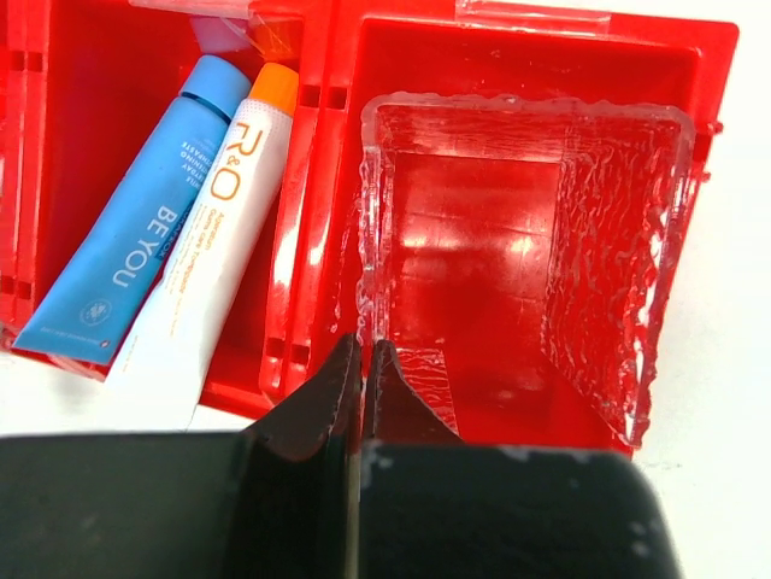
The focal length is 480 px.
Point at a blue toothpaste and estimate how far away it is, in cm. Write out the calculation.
Location: (81, 322)
Edges: (60, 355), (243, 76)
Apparent size = √((243 − 60)² + (355 − 76)²) = 334 px
Actual size ≈ 15.0 cm
Depth = focal length × actual size ÷ apparent size = 480 × 15.0 ÷ 334 = 21.6 cm
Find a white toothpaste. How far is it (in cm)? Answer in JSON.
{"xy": [157, 379], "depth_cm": 21.7}
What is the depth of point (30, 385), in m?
0.301
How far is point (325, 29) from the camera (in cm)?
15.5
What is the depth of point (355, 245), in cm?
17.9
